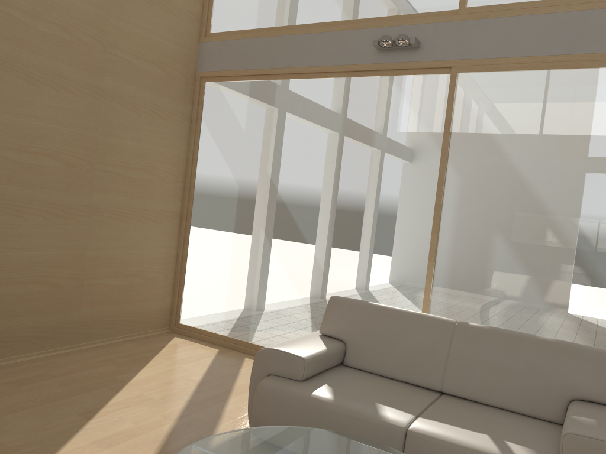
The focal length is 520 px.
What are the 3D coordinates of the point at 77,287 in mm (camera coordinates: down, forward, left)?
(515, 4457, 1917)

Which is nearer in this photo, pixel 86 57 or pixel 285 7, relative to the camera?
pixel 86 57

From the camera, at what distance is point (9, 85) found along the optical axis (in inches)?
149

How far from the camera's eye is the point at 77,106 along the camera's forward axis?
4.27 meters

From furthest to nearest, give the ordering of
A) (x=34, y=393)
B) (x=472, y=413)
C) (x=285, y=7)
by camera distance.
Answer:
1. (x=285, y=7)
2. (x=34, y=393)
3. (x=472, y=413)

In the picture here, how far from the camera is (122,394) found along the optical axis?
12.0ft

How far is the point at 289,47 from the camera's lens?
4826 mm

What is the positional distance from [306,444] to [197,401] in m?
1.53

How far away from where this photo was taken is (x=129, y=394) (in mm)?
3659

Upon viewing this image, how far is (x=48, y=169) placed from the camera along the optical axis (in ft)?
13.5

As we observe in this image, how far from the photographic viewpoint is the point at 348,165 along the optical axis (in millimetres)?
4522

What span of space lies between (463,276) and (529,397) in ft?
4.07

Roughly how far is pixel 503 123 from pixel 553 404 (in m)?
2.02

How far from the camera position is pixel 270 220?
16.1ft

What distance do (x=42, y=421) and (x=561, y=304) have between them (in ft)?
11.3

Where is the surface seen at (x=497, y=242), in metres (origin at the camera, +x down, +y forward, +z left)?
(0.11, 3.87, -1.43)

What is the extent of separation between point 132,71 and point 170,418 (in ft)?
9.92

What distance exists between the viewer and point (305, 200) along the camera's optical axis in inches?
186

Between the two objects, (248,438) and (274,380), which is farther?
(274,380)

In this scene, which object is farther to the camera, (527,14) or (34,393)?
(527,14)

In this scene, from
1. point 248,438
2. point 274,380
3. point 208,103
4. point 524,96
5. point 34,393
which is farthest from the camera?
point 208,103

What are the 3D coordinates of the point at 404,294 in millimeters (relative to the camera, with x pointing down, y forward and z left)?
(547, 4239, -820)

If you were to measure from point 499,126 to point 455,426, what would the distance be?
2256mm
